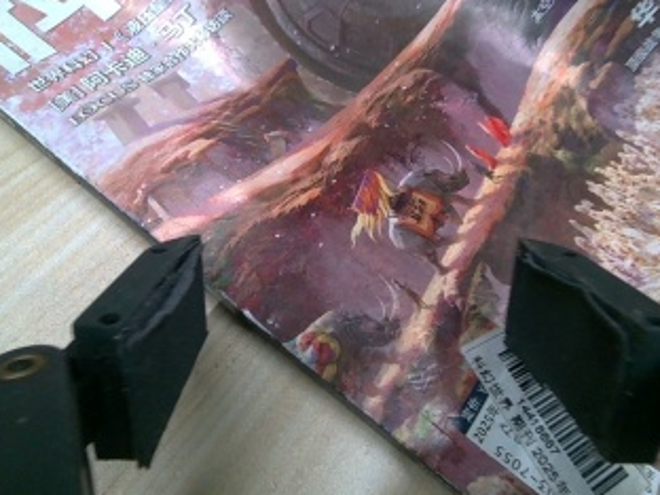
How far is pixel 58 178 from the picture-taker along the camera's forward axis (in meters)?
0.12

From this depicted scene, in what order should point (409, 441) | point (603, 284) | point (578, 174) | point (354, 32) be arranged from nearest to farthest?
point (603, 284), point (409, 441), point (578, 174), point (354, 32)

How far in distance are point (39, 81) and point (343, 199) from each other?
97 mm

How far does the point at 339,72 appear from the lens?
0.476ft

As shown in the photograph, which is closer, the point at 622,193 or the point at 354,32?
the point at 622,193

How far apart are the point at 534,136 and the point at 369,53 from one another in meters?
0.06

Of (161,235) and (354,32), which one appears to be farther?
(354,32)

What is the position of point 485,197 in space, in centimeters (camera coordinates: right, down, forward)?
(3.9, -1.3, 11.7)

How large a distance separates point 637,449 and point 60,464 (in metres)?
0.07

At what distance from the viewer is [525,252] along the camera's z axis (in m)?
0.09

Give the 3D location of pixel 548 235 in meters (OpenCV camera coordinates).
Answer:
(0.052, -0.003, 0.110)

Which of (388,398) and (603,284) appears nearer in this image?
(603,284)

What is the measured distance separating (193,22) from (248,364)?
11.6 centimetres

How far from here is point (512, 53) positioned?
0.469 ft

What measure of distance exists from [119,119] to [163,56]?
0.03 m

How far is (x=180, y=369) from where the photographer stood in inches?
2.91

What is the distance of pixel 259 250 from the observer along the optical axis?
0.376 feet

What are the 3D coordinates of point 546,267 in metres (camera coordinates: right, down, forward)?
(0.037, 0.003, 0.079)

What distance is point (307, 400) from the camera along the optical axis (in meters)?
0.10

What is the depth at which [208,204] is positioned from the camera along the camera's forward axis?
118 mm

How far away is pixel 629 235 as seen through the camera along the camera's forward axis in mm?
110

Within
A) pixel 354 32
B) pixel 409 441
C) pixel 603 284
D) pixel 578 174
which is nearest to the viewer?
pixel 603 284

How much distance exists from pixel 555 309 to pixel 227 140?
0.291 ft
